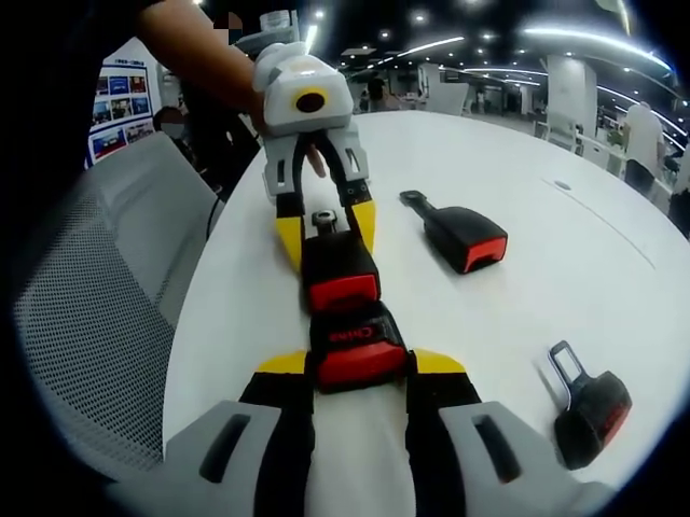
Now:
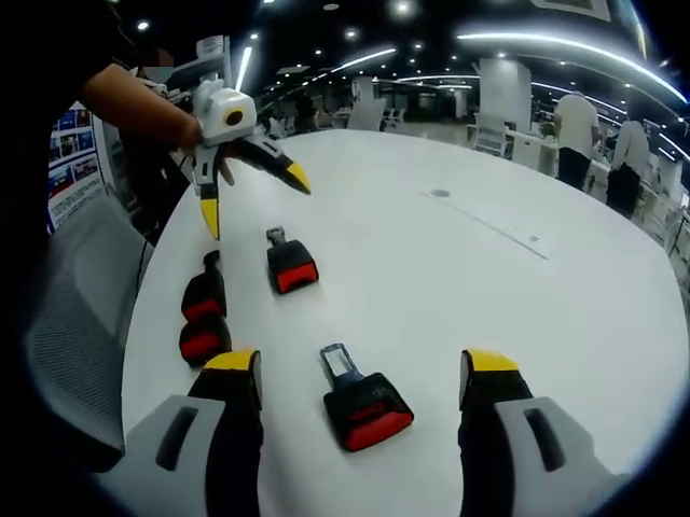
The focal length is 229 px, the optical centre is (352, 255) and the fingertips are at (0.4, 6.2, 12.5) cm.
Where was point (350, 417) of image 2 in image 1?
[604, 424]
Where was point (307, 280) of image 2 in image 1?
[491, 259]
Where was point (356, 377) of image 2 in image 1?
[586, 379]
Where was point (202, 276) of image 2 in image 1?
[317, 240]
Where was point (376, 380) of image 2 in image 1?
[612, 381]
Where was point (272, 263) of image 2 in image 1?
[452, 231]
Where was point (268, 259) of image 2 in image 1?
[433, 226]
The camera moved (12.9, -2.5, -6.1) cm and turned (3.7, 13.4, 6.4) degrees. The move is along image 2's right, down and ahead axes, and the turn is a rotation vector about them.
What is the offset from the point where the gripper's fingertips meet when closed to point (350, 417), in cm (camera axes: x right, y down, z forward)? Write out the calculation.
In image 1: (604, 424)
Lens distortion: too large to triangulate
Estimated depth ~ 11.8 cm
Right of the camera ~ -0.1 cm
Down from the camera ~ 10.2 cm
From the fingertips = (right, down, depth) - fingertips = (-0.1, 10.2, 11.8) - (0.4, 6.2, 12.5) = (-0.5, 4.0, -0.7) cm
Would the fingertips close on that exact spot? no
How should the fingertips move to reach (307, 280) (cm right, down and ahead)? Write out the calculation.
In image 1: (491, 259)
Lens distortion: too large to triangulate
Estimated depth ~ 25.3 cm
Right of the camera = (x - centre x) * depth / focal length = (307 - 352) * 25.3 / 229 = -5.0 cm
Down from the camera = (y - centre y) * depth / focal length = (280 - 255) * 25.3 / 229 = 2.8 cm
From the fingertips = (right, down, depth) - fingertips = (-5.0, 2.8, 25.3) - (0.4, 6.2, 12.5) = (-5.4, -3.4, 12.8) cm
Would the fingertips close on that exact spot? no
